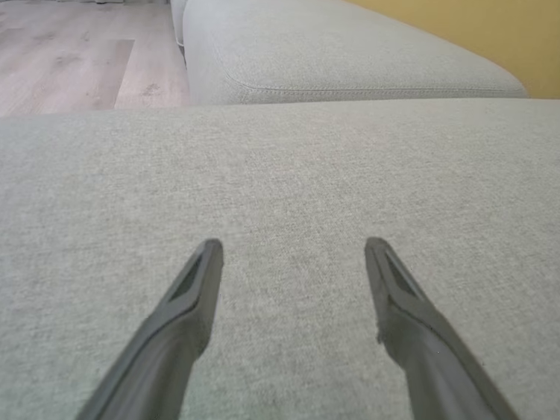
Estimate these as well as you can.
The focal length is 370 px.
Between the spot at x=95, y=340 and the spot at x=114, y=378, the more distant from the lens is the spot at x=95, y=340.
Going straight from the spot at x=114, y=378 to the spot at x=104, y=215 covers 130 mm.
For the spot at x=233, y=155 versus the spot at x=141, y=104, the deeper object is the spot at x=141, y=104.
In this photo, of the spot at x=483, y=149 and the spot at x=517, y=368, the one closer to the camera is the spot at x=517, y=368.
